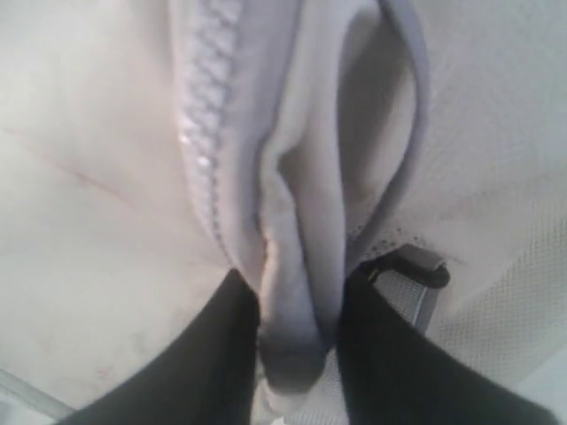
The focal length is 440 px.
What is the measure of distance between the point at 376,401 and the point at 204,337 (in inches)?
1.31

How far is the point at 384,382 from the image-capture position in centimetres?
6.6

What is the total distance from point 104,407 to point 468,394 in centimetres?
5.1

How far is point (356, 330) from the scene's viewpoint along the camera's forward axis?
8.8 centimetres

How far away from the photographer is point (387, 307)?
9.2cm

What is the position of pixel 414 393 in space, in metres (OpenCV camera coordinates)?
(0.019, 0.028, 0.062)

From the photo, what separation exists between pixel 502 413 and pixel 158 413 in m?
0.045

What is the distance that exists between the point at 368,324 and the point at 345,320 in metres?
0.011

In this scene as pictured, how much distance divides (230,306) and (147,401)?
1.31 inches

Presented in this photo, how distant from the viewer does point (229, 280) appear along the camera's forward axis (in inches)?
4.26

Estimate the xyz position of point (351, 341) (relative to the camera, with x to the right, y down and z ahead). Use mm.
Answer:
(15, 31, 92)

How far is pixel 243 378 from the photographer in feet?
0.312

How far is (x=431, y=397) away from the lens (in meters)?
0.061

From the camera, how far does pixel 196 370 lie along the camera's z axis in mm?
72

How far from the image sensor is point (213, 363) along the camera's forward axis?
7.4 cm

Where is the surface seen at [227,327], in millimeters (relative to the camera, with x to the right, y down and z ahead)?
(-11, 27, 87)

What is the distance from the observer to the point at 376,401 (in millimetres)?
70
